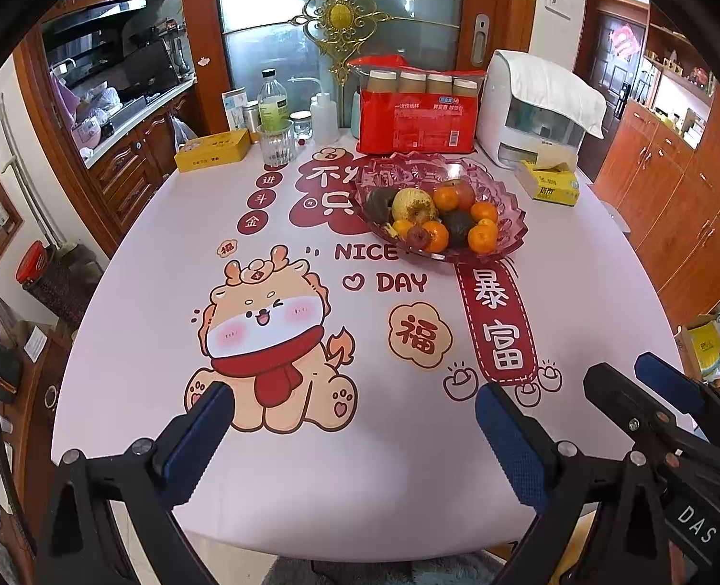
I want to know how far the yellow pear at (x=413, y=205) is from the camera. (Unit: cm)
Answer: 39.8 centimetres
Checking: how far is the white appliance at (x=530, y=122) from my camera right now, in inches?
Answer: 19.8 inches
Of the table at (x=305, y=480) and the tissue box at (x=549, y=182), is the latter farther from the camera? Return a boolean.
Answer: True
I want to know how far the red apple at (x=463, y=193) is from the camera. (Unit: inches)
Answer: 17.0 inches
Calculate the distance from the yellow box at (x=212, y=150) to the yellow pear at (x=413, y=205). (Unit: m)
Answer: 0.510 metres
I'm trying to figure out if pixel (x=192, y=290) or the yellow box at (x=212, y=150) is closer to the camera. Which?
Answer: Pixel (x=192, y=290)
